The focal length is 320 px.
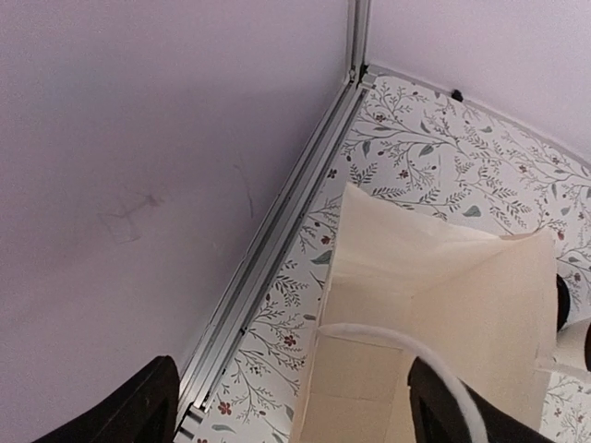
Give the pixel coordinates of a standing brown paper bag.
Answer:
[434, 305]

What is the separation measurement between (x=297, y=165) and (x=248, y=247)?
145mm

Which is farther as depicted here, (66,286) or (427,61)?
(427,61)

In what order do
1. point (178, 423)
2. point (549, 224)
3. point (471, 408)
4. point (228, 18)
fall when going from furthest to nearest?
point (549, 224)
point (178, 423)
point (228, 18)
point (471, 408)

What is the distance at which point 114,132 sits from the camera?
0.171 m

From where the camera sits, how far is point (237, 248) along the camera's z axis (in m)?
0.414

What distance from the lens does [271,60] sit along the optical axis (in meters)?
0.305

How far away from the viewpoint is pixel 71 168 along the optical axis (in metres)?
0.149

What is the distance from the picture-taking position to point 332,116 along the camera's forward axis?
0.506m

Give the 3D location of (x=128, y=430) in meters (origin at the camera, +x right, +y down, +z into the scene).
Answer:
(-0.042, 0.055, 0.060)

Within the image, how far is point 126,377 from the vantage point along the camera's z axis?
10.51 inches

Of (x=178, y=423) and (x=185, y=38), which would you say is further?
(x=178, y=423)

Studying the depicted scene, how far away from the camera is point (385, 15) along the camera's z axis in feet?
1.431

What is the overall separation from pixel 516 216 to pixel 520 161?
106 millimetres

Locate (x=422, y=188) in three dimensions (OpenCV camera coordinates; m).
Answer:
(0.187, -0.041, 0.427)

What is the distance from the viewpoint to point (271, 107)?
0.352 m

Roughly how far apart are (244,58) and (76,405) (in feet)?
1.158

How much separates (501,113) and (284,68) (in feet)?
1.387
